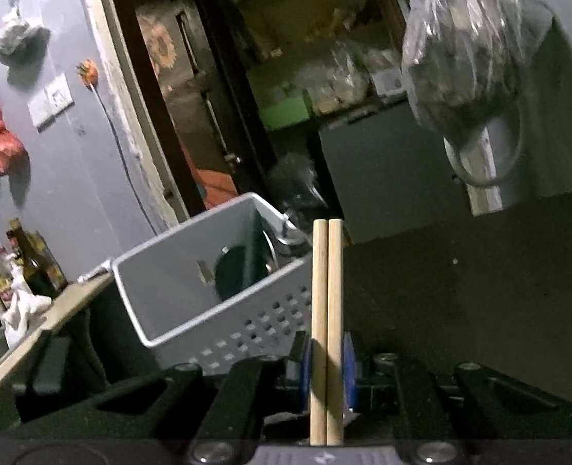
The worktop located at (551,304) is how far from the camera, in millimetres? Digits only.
281
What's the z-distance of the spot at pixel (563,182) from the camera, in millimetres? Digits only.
527
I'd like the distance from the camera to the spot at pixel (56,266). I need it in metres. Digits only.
1.035
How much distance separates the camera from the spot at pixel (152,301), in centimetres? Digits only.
24.8
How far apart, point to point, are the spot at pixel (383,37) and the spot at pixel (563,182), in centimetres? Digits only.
153.1
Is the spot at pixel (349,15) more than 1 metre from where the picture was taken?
yep
